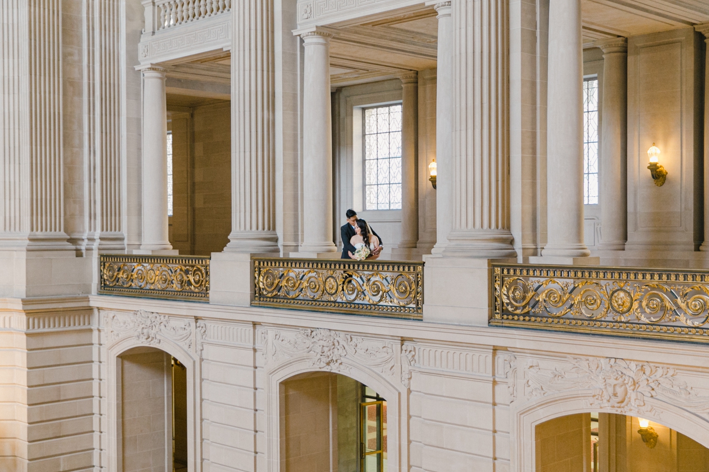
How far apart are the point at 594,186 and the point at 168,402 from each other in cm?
896

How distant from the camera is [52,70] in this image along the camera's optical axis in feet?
51.3

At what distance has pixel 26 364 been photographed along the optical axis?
1489 centimetres

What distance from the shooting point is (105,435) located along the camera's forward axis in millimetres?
15594

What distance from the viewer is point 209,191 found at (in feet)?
71.0

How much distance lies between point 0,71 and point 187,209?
7.38 m

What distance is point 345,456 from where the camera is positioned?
1983cm

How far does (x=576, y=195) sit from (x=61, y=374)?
10.2 meters

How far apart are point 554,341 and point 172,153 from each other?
15.8m

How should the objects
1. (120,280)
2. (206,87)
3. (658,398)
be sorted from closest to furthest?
(658,398)
(120,280)
(206,87)

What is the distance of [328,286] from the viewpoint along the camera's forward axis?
11.2 m

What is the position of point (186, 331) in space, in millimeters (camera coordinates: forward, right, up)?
(13545, -2712, -1534)

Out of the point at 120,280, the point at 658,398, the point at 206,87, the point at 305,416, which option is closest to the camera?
the point at 658,398

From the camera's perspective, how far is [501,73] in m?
10.0

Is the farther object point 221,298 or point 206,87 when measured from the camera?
point 206,87

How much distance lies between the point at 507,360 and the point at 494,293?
76 centimetres

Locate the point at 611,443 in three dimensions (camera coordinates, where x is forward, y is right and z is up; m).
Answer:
(14.26, 4.37, -3.52)

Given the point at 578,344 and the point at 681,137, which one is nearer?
the point at 578,344

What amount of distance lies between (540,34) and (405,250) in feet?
26.8

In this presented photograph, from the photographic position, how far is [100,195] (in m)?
16.0

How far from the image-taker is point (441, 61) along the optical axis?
10.9 metres

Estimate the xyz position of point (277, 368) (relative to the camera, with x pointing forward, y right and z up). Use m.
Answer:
(11.98, -1.10, -1.89)

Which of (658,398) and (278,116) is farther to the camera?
(278,116)
